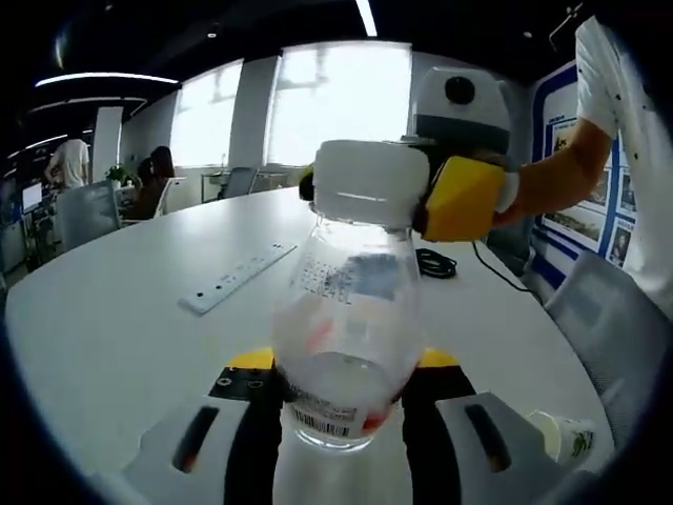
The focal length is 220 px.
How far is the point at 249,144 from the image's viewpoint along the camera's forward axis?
255.5 cm

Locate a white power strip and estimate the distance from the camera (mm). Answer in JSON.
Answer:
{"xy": [236, 278], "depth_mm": 327}

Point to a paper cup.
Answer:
[563,437]

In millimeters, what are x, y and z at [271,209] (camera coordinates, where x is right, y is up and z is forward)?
(-273, 159, 819)

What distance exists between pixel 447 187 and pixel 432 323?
0.268m

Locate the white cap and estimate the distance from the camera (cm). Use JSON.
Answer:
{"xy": [367, 184], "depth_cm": 5.1}

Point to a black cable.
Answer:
(436,263)

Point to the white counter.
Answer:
(115,326)

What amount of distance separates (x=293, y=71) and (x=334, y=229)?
3226 mm

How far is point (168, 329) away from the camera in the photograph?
19.1 centimetres

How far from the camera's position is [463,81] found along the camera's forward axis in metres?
0.102

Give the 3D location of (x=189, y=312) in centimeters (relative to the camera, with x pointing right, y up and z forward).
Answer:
(-19.6, -8.0, 22.8)

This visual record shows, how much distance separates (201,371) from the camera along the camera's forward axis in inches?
6.16

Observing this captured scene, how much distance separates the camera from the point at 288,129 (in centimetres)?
245.0

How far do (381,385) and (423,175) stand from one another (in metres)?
0.069

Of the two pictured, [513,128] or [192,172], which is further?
[192,172]

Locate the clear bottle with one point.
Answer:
[346, 326]

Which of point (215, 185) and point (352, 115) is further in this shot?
point (215, 185)

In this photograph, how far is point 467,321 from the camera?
11.19 inches

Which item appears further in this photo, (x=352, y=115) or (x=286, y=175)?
(x=286, y=175)

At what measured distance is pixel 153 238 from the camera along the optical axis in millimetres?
426

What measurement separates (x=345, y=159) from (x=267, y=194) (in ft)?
4.270

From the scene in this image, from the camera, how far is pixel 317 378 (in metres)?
0.068
